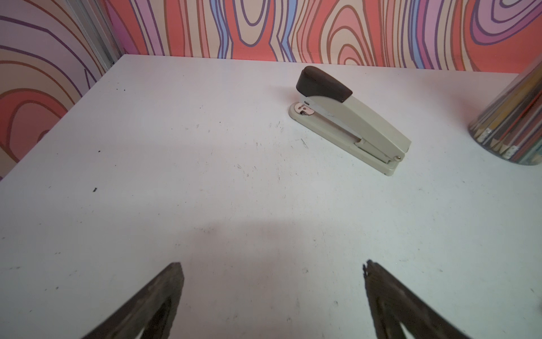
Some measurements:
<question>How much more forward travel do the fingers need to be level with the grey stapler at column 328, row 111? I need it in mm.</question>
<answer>About 164 mm</answer>
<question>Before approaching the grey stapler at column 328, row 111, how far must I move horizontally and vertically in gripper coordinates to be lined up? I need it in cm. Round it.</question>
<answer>Right by 7 cm / up by 4 cm</answer>
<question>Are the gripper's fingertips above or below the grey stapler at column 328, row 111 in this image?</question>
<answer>Below</answer>
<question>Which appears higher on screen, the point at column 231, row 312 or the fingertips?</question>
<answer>The fingertips</answer>
